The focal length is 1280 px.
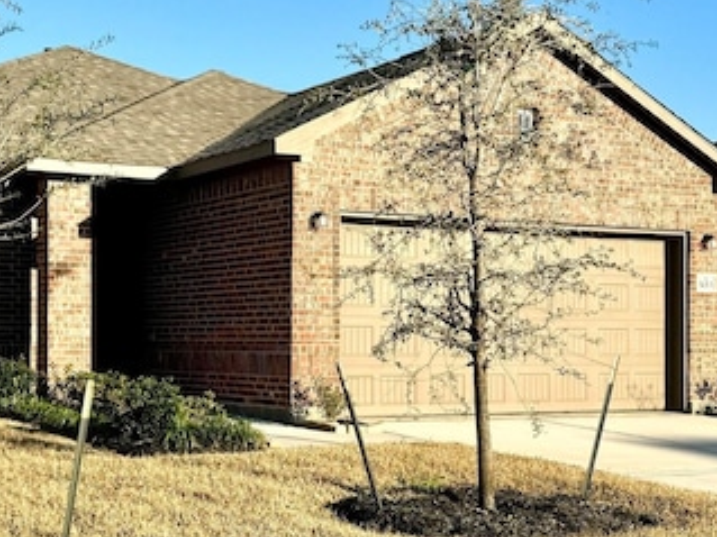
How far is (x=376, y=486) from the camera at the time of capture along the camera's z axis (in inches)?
384

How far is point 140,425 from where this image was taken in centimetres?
1209

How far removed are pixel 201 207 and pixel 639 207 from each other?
5882mm

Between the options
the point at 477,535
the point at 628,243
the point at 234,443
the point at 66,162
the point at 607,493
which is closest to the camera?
the point at 477,535

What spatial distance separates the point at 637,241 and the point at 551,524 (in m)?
9.60

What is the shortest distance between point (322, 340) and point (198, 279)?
255 centimetres

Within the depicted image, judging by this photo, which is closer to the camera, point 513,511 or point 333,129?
point 513,511

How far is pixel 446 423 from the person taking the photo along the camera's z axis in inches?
605

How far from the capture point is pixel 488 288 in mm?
9836

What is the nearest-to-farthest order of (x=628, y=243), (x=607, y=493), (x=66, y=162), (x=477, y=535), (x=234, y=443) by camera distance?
(x=477, y=535)
(x=607, y=493)
(x=234, y=443)
(x=66, y=162)
(x=628, y=243)

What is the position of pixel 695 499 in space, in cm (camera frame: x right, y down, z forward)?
(262, 180, 1001)

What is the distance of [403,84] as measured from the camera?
10.0 metres

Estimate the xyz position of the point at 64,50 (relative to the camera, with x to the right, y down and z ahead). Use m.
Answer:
(-5.07, -3.75, 22.02)

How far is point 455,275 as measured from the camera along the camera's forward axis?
9360mm

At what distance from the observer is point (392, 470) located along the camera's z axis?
431 inches

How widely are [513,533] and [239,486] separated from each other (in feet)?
7.98

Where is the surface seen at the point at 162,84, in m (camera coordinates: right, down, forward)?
(-3.23, -3.04, 21.16)

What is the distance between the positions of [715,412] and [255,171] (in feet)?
24.2

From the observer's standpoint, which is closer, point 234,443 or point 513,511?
point 513,511

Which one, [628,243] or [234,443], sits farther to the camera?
[628,243]

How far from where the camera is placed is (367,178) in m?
15.3

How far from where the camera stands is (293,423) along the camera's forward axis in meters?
14.5

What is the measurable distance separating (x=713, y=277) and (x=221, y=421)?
28.6ft
